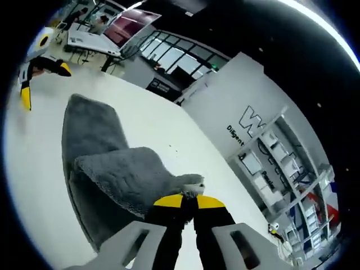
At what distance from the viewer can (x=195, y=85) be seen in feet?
7.732

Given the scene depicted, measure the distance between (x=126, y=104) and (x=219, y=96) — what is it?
247.9cm

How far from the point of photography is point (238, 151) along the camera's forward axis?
1866mm

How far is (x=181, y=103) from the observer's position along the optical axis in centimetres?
282.8

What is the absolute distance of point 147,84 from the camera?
1.953m

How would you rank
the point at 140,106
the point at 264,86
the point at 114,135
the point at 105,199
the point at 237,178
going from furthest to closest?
the point at 264,86 > the point at 237,178 > the point at 140,106 > the point at 114,135 > the point at 105,199

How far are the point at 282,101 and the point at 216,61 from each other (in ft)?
7.734

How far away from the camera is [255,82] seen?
2.152 metres

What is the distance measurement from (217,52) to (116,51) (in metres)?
3.877

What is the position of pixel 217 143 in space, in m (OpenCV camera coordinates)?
(0.689, 0.066, 2.603)

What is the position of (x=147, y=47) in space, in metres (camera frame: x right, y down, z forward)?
(-2.009, -4.754, 4.519)

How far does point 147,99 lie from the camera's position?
1.966ft

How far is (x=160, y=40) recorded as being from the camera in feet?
13.738

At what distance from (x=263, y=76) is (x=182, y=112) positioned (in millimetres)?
2463

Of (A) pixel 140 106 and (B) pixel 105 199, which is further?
(A) pixel 140 106

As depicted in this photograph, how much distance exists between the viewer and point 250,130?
2280mm

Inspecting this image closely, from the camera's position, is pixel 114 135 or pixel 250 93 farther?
pixel 250 93
